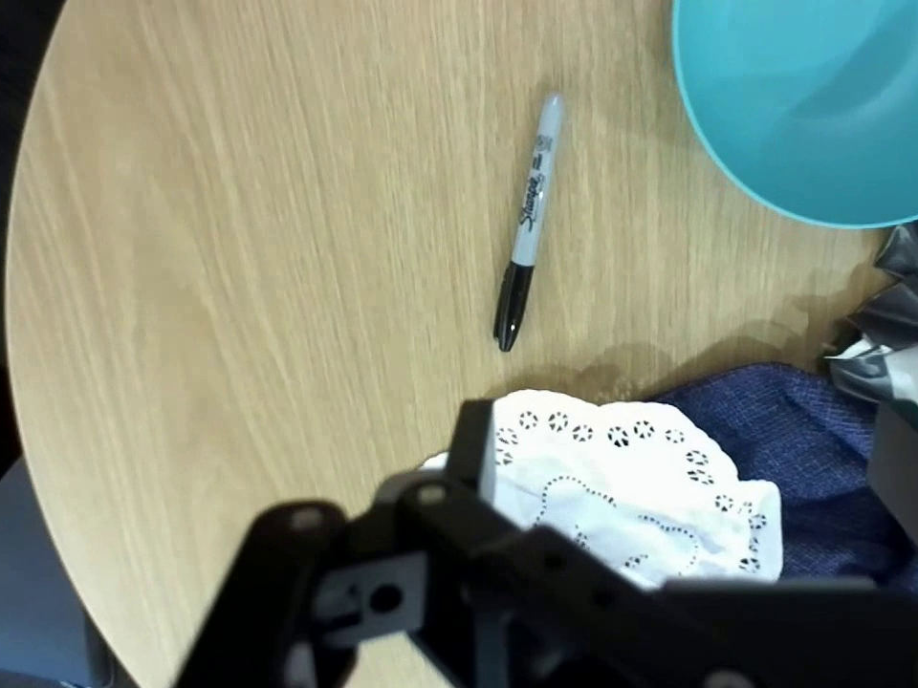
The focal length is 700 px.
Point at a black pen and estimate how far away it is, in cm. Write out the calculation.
Position in the image: (516, 280)
Edge pixels: (501, 350), (557, 94)
Size in pixels = √((557 − 501)² + (350 − 94)²) = 262 px
Real size ≈ 13.5 cm
Distance = focal length × real size ÷ size in pixels = 700 × 13.5 ÷ 262 = 36.1 cm
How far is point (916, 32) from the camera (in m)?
0.34
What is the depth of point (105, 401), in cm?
39.0
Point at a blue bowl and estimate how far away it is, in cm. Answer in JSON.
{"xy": [869, 103], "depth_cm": 34.9}
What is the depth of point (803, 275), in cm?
38.8
